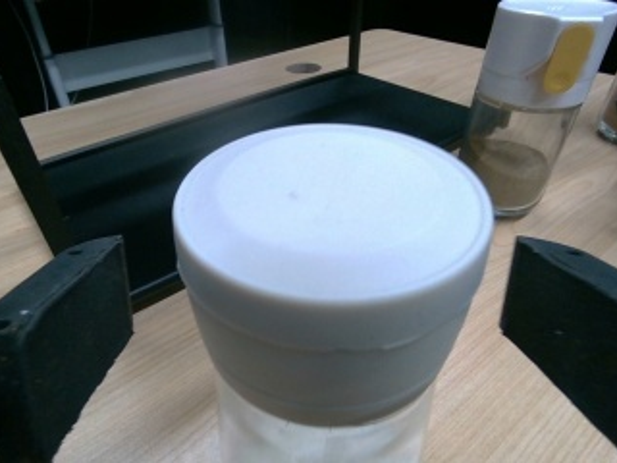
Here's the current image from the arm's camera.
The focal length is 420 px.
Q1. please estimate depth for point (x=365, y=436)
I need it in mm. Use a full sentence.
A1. The depth at point (x=365, y=436) is 80 mm.

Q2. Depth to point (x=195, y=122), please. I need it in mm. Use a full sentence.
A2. From where the picture was taken, point (x=195, y=122) is about 400 mm away.

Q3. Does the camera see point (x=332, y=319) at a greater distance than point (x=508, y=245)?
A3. No

